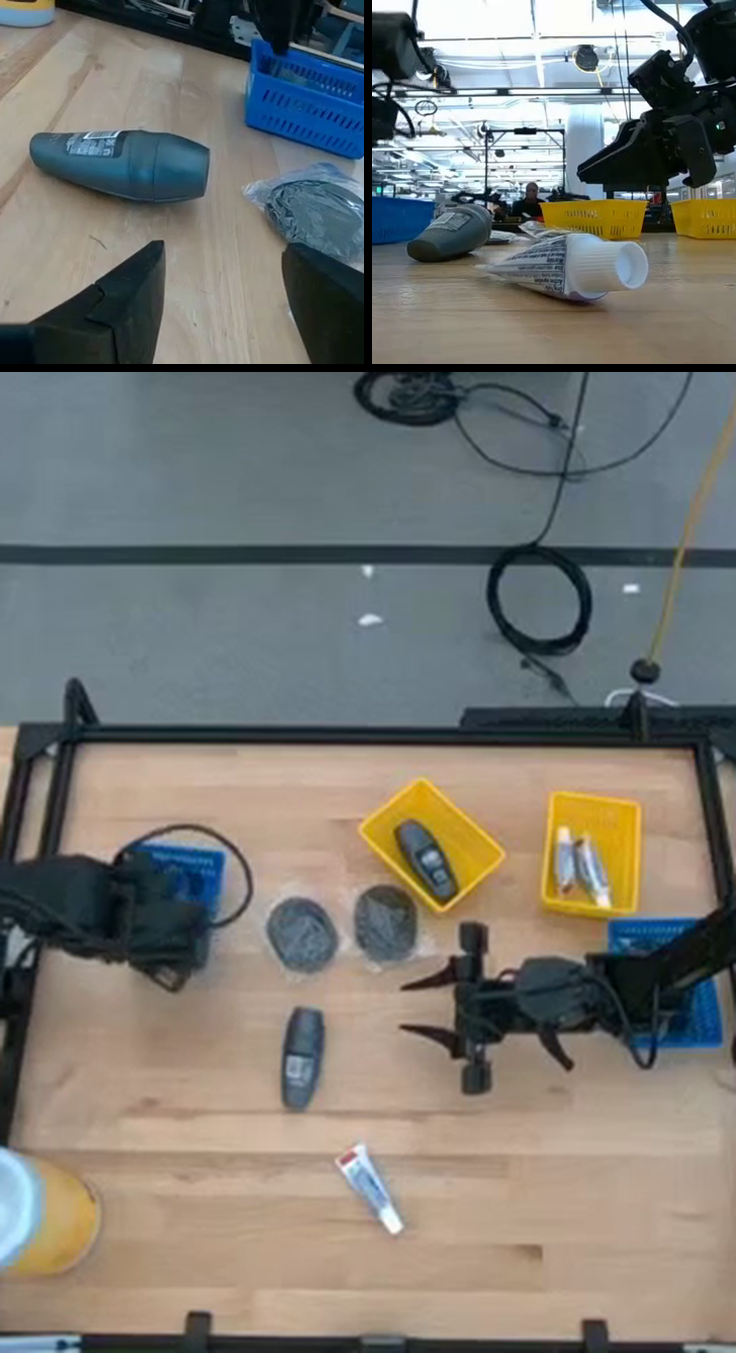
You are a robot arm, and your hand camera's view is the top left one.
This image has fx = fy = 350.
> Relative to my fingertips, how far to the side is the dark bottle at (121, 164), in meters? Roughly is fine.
Left by 0.05 meters.
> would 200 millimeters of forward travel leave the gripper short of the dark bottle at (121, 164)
Nope.
